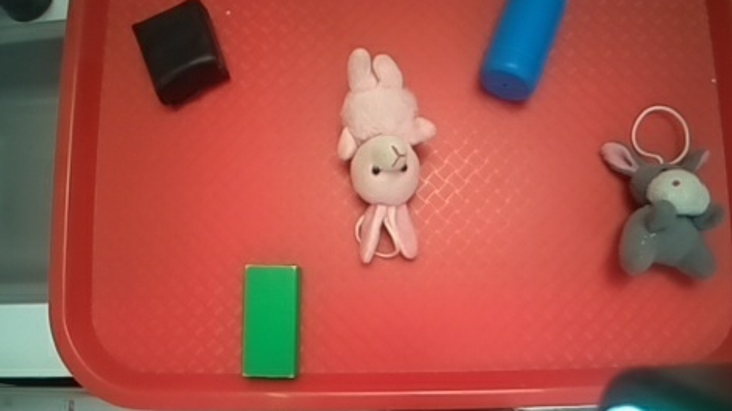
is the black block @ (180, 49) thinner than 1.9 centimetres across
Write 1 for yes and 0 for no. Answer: 0
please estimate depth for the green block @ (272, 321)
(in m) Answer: I'd estimate 0.282 metres.
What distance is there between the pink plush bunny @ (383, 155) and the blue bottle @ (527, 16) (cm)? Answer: They're about 11.5 centimetres apart.
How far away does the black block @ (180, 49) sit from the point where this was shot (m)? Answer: 0.292 metres, roughly.
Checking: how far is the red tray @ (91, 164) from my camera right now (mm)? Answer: Approximately 295 millimetres.
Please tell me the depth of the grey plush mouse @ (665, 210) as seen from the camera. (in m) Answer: The grey plush mouse @ (665, 210) sits about 0.270 metres away.
